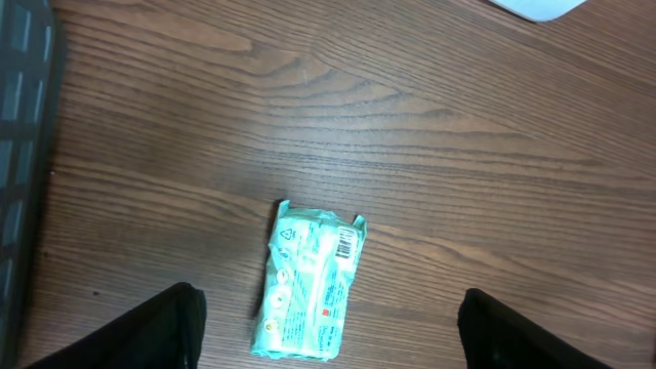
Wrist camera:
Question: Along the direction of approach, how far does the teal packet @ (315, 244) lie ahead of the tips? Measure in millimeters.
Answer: About 148 millimeters, forward only.

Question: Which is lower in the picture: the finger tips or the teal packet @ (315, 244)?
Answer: In the picture, the finger tips appear lower than the teal packet @ (315, 244).

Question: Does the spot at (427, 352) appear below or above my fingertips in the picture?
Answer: The spot at (427, 352) appears below the fingertips in the picture.

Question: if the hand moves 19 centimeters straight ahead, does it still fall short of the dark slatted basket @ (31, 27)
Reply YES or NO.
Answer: NO.

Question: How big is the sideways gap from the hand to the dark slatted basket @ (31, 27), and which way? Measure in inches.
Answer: Probably 6.3 inches left.

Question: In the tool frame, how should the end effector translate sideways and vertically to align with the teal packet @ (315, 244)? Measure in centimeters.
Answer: Go 1.1 centimeters left and 8.8 centimeters down.

